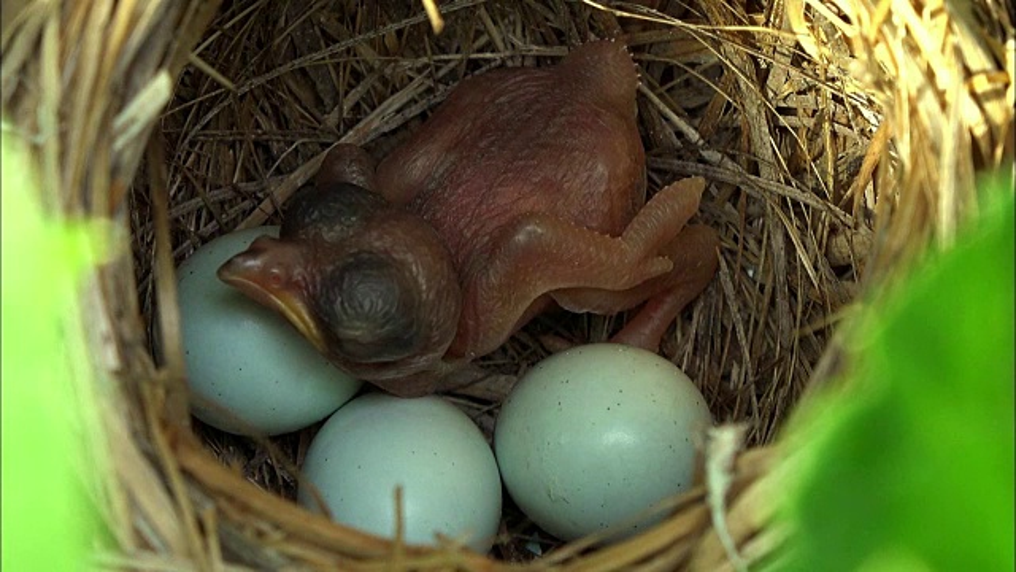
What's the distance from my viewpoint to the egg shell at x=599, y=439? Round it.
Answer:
0.13 m
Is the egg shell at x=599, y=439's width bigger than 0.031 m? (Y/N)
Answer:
N
